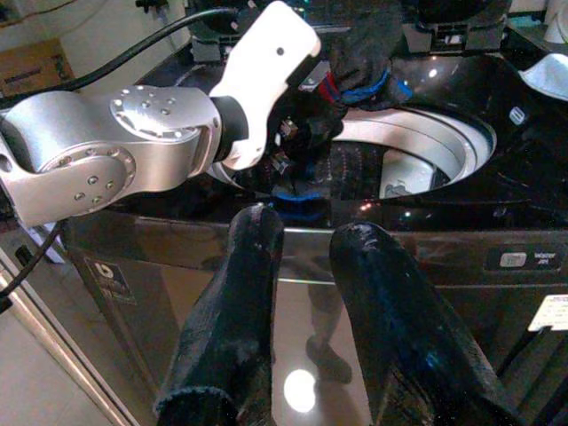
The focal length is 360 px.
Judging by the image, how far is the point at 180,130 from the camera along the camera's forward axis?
0.201m

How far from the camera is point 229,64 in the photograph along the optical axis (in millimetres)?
237

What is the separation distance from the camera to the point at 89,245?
0.357 metres

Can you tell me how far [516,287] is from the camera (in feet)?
0.969

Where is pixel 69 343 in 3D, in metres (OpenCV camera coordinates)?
(-0.271, 0.170, 0.454)

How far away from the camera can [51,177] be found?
0.536 ft

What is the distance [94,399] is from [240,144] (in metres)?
0.469

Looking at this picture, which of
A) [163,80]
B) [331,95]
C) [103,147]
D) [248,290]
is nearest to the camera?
[248,290]

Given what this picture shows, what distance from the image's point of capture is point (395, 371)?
64 millimetres

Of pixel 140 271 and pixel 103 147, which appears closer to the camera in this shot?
pixel 103 147

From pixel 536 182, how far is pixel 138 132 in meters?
0.329

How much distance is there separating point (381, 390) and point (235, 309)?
0.104 feet

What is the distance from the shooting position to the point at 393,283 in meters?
0.070

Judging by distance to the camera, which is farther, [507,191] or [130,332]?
[130,332]

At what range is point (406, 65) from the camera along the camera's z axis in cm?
57.5

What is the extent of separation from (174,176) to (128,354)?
339 mm

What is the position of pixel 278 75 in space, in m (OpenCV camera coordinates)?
(-0.003, -0.083, 0.224)

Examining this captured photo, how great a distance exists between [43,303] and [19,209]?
32.9 centimetres

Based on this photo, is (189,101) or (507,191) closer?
(189,101)

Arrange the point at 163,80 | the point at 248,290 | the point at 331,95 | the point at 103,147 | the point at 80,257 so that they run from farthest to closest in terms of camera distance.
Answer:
the point at 163,80 → the point at 80,257 → the point at 331,95 → the point at 103,147 → the point at 248,290

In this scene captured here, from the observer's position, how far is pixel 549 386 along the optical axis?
36.2 centimetres

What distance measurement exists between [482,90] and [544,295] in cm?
34.6

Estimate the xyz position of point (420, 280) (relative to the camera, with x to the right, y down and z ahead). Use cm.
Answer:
(2.9, 1.5, 7.5)
